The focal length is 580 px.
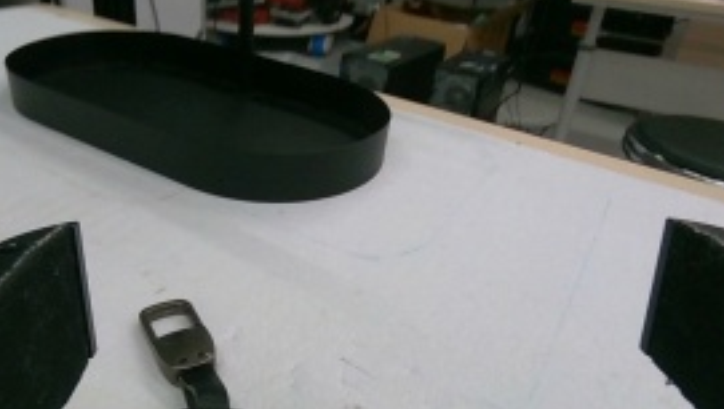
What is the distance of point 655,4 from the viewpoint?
136.1 centimetres

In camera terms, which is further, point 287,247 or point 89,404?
point 287,247

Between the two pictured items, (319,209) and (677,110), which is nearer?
(319,209)

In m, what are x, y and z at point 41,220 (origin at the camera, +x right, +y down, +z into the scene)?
(-0.162, 0.008, 0.278)

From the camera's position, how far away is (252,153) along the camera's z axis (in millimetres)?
306

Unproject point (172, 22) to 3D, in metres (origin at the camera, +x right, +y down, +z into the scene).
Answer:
(-0.744, -0.711, 2.219)

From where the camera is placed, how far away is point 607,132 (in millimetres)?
2421

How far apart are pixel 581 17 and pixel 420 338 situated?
8.190 ft

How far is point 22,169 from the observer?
0.32m

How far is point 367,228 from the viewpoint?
31.4 centimetres

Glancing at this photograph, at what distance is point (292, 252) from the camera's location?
284 mm

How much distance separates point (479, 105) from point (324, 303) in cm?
168.0

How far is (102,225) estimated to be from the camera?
0.28 meters

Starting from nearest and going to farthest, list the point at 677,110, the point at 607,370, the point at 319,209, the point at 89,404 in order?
1. the point at 89,404
2. the point at 607,370
3. the point at 319,209
4. the point at 677,110

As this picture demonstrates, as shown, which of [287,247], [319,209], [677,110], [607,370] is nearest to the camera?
[607,370]

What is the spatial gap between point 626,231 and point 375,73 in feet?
4.56

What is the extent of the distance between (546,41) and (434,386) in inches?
103.61

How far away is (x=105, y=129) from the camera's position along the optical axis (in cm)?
33.9

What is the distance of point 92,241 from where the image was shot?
0.27 metres

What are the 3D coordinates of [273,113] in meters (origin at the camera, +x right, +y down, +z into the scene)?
(-0.066, -0.067, 0.429)

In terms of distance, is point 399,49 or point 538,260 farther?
point 399,49

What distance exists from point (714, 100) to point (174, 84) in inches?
65.54

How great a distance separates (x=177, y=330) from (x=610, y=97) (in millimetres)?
1794
